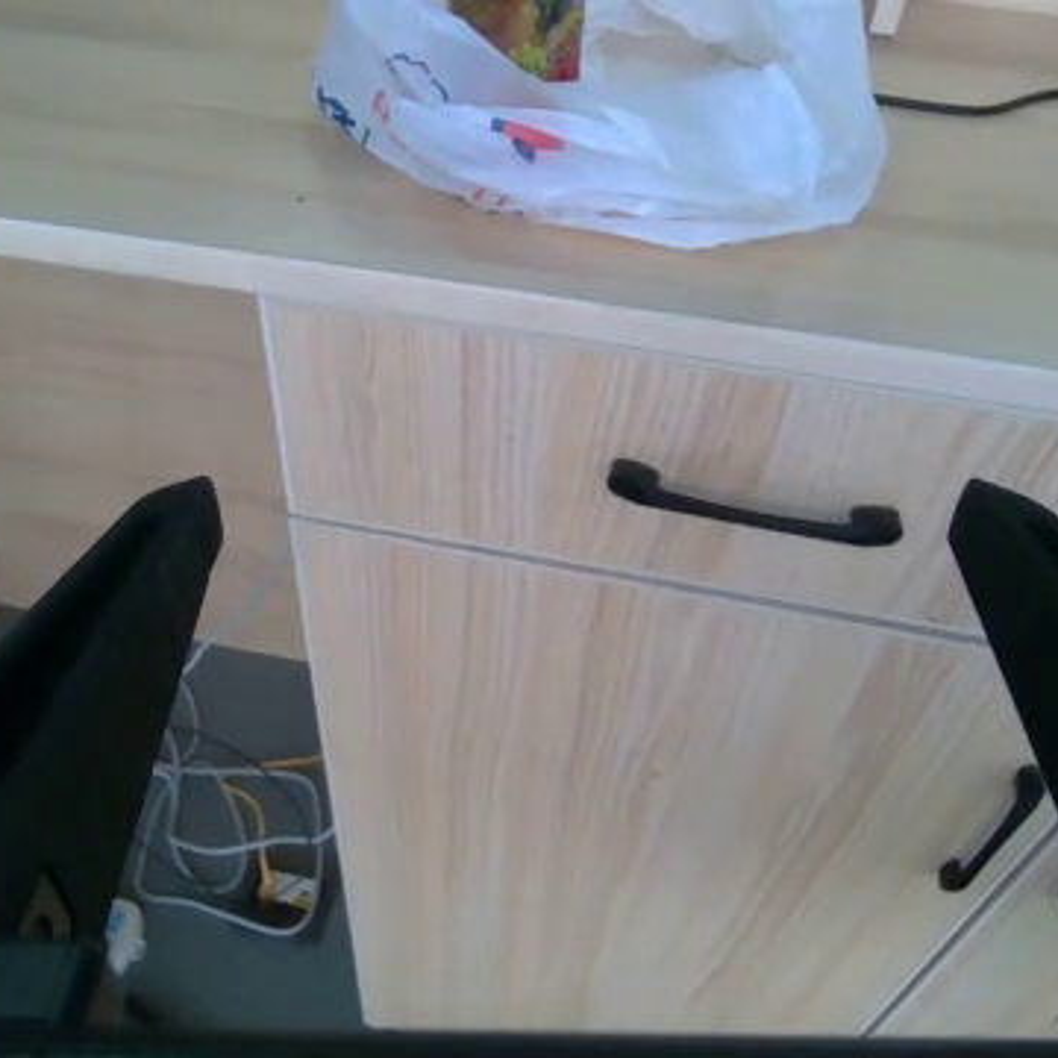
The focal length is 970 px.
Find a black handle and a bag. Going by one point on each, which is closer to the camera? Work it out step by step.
Black handle: pixel (871, 530), depth ≈ 41.9 cm
Bag: pixel (709, 145), depth ≈ 34.5 cm
Depths: 34.5 < 41.9
Closer to the camera: bag
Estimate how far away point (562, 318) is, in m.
0.388
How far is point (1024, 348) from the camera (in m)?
0.376
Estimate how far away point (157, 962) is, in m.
1.105
